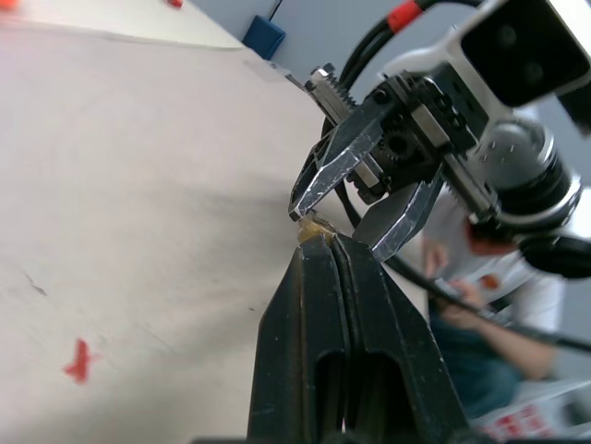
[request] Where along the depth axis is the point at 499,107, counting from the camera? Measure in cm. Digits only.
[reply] 15.1
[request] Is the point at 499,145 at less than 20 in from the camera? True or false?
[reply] True.
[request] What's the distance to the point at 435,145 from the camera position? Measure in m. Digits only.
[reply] 0.149
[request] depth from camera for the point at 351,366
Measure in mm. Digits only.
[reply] 61
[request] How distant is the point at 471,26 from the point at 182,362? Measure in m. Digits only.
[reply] 0.177
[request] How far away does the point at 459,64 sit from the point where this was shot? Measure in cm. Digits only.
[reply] 14.8
